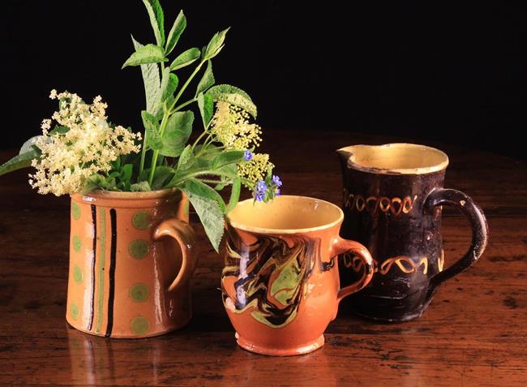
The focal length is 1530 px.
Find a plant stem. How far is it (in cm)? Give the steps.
Location: (168, 115)
Endpoints: (148, 183), (200, 62)
Span in the image = √((200 - 148)² + (183 - 62)²) = 132 px
Physical span ≈ 11.3 cm
Depth = focal length × physical span / span in the image = 1530 × 11.3 / 132 = 131.0 cm
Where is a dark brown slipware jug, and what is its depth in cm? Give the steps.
Location: (400, 226)
Endpoints: (396, 144), (407, 319)
Span in the image = √((407 - 396)² + (319 - 144)²) = 175 px
Physical span ≈ 15.6 cm
Depth = focal length × physical span / span in the image = 1530 × 15.6 / 175 = 136.4 cm
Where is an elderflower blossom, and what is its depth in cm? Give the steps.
Location: (78, 145)
Endpoints: (36, 188), (106, 105)
Span in the image = √((106 - 36)² + (188 - 105)²) = 109 px
Physical span ≈ 9.2 cm
Depth = focal length × physical span / span in the image = 1530 × 9.2 / 109 = 129.1 cm
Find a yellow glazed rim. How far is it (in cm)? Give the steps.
Location: (284, 204)
Endpoints: (225, 217), (342, 212)
Span in the image = √((342 - 225)² + (217 - 212)²) = 117 px
Physical span ≈ 10.4 cm
Depth = focal length × physical span / span in the image = 1530 × 10.4 / 117 = 136.0 cm
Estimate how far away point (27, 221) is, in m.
1.63
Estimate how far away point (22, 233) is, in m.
1.59
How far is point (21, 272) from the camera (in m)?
1.48
